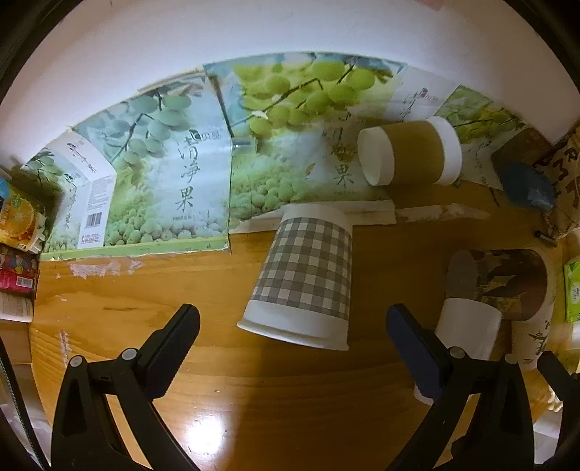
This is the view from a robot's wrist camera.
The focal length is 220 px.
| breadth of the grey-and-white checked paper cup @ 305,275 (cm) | 5.4 |
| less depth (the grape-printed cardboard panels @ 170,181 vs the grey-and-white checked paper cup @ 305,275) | grey-and-white checked paper cup |
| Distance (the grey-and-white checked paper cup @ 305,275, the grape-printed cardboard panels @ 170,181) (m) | 0.171 |
